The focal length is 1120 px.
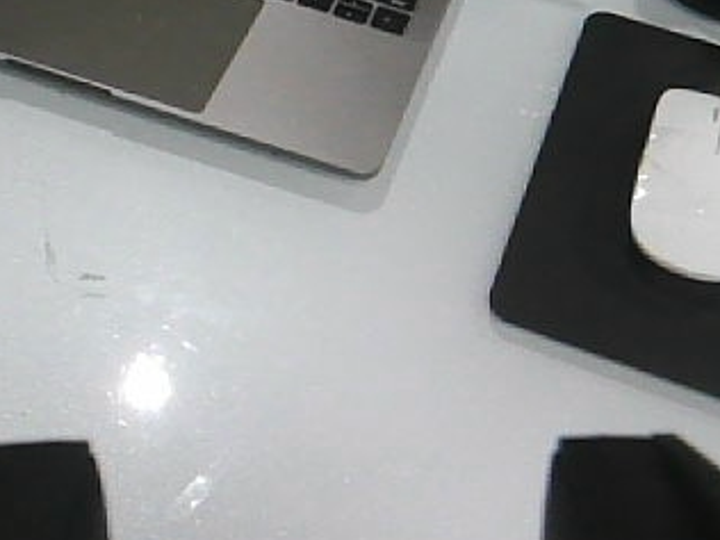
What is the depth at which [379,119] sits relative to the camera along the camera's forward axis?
1.648 ft

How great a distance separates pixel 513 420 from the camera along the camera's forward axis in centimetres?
43.1

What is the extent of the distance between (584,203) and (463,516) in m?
0.160

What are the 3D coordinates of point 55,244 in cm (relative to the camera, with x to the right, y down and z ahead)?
(-12.4, -1.0, 45.2)

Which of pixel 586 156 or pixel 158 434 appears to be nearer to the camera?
pixel 158 434

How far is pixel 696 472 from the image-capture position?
10.6 centimetres

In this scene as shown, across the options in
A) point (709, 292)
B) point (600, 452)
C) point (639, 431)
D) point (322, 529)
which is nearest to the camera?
point (600, 452)

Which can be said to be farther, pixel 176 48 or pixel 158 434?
pixel 176 48

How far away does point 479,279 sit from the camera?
46.9 centimetres

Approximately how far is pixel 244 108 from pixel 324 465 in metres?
0.171

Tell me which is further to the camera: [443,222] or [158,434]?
[443,222]

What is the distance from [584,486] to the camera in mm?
107

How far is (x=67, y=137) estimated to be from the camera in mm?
486

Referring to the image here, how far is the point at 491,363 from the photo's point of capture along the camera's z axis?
1.459 ft

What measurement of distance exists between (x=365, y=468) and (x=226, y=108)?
177mm

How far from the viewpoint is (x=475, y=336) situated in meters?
0.452

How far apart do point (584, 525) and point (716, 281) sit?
1.261 ft

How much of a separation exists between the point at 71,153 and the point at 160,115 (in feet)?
0.141

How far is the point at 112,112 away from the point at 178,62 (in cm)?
3.9

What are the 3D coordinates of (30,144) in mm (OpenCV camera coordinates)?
(-144, -55, 481)

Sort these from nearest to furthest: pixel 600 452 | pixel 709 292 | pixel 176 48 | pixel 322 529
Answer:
pixel 600 452 < pixel 322 529 < pixel 709 292 < pixel 176 48

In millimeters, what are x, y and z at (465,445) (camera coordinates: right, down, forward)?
(39, 65, 422)

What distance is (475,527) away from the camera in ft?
1.325
